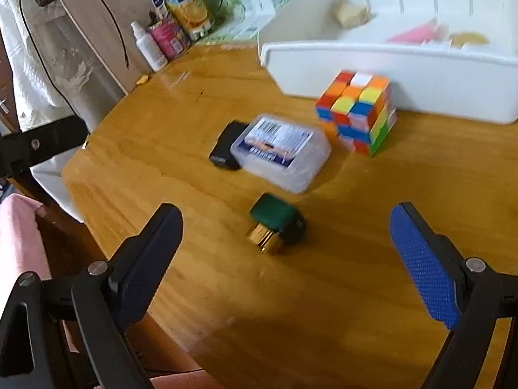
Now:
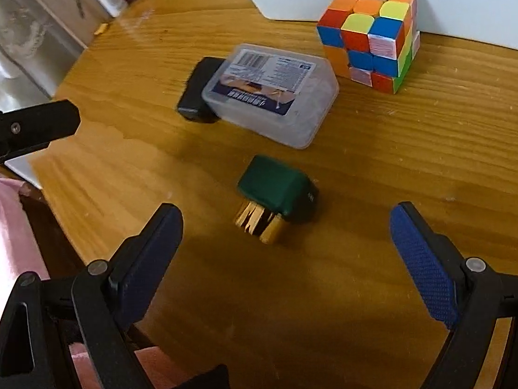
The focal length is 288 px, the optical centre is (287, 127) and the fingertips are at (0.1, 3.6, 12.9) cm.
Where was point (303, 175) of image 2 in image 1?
[296, 208]
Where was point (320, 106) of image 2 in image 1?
[314, 162]
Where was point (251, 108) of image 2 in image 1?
[265, 161]
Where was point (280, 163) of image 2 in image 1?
[280, 199]
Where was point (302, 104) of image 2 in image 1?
[301, 160]
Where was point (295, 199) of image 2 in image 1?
[288, 223]
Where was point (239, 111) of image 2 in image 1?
[256, 163]
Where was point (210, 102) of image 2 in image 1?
[236, 155]
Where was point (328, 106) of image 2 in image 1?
[321, 163]
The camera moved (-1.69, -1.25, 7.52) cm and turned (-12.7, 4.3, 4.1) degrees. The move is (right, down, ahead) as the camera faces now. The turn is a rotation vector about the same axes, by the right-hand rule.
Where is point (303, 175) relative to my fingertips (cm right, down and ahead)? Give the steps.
In image 1: (296, 208)
Lens distortion: too large to triangulate
Depth by eye: about 15.3 cm
Right of the camera = (x - centre x) * depth / focal length = (303 - 287) * 15.3 / 288 = 0.9 cm
Down from the camera = (y - centre y) * depth / focal length = (175 - 127) * 15.3 / 288 = 2.6 cm
Offset = (right, down, depth) - fingertips = (0.9, 2.6, 15.3) - (0.1, 3.6, 12.9) = (0.8, -1.0, 2.4) cm
Would closing now pinch that exact spot? no
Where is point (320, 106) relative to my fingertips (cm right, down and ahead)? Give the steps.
In image 1: (314, 162)
Lens distortion: small
Without the rotation = (314, 162) rotated by (12.7, -4.3, -4.1) degrees = (292, 97)
Parallax in x = 292 - 320 = -28 px
Pixels from centre = 292 - 287 = 5 px
Depth = (focal length * move right - pixels from centre * move ahead) / parallax = (288 * (-1.69) - 5 * 7.52) / (-28) = (-486.72 - 37.6) / (-28) = -524.32 / (-28) = 18.7 cm
Right of the camera = (x - centre x) * depth / focal length = (320 - 287) * 18.7 / 288 = 2.1 cm
Down from the camera = (y - centre y) * depth / focal length = (106 - 127) * 18.7 / 288 = -1.4 cm
Offset = (right, down, depth) - fingertips = (2.1, -1.4, 18.7) - (0.1, 3.6, 12.9) = (2.0, -5.0, 5.8) cm
Would closing now pinch that exact spot? no
